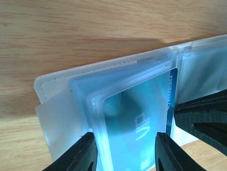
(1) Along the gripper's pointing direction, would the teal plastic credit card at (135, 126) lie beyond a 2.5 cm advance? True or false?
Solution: False.
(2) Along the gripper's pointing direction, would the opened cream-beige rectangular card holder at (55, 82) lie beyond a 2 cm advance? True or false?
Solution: False.
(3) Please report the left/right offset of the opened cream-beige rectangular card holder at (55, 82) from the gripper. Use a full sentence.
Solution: The horizontal offset in the image from the tool tip to the opened cream-beige rectangular card holder at (55, 82) is 39 mm to the left.
